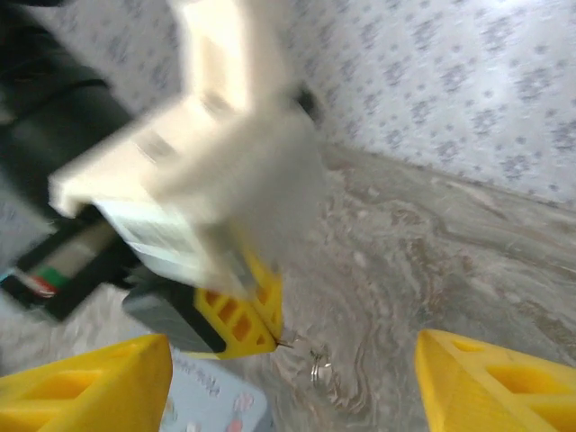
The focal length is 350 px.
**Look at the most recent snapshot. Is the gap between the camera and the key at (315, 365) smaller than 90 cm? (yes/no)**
Yes.

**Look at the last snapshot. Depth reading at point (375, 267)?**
~48 cm.

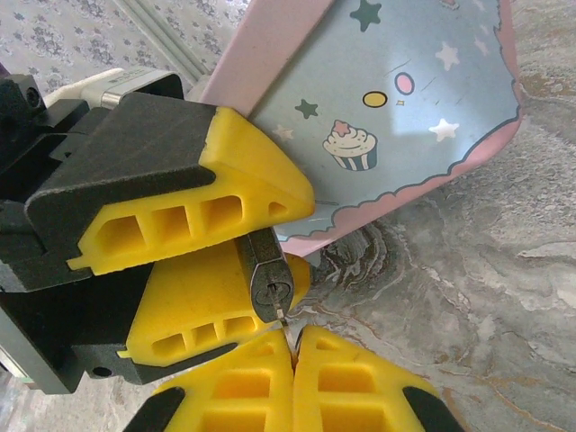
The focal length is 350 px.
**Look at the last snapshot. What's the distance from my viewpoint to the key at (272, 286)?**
~10 cm.

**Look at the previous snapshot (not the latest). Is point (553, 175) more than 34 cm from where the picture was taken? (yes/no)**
Yes.

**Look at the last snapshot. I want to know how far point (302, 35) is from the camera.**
~8 cm.

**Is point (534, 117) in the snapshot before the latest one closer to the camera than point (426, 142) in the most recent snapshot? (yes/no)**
No.

